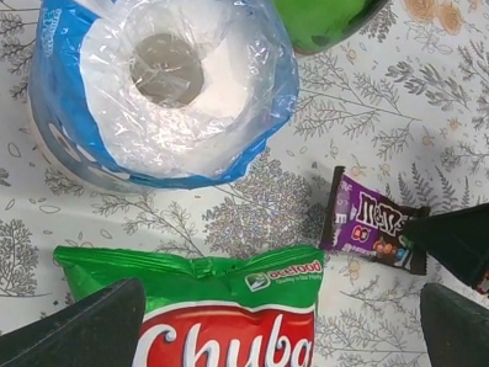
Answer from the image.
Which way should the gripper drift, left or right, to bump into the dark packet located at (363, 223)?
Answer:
right
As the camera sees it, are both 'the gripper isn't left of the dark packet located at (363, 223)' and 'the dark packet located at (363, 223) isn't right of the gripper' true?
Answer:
no
